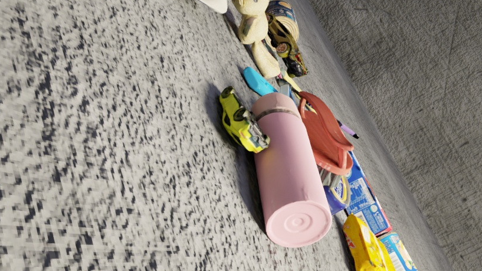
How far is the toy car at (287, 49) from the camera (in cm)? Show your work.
Edge pixels: (268, 13), (302, 76)
Real size across the line of sight ≈ 12.6 cm
Size in the image = √((302 − 268)² + (76 − 13)²) = 72 px
Focal length ≈ 540 px
Distance = focal length × real size / size in the image = 540 × 12.6 / 72 = 94.5 cm
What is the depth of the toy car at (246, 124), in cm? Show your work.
Edge pixels: (220, 93), (261, 151)
Real size across the line of sight ≈ 7.6 cm
Size in the image = √((261 − 220)² + (151 − 93)²) = 71 px
Distance = focal length × real size / size in the image = 540 × 7.6 / 71 = 57.8 cm
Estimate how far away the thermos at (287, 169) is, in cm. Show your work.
Edge pixels: (276, 92), (301, 247)
Real size across the line of sight ≈ 17.4 cm
Size in the image = √((301 − 276)² + (247 − 92)²) = 157 px
Distance = focal length × real size / size in the image = 540 × 17.4 / 157 = 59.8 cm
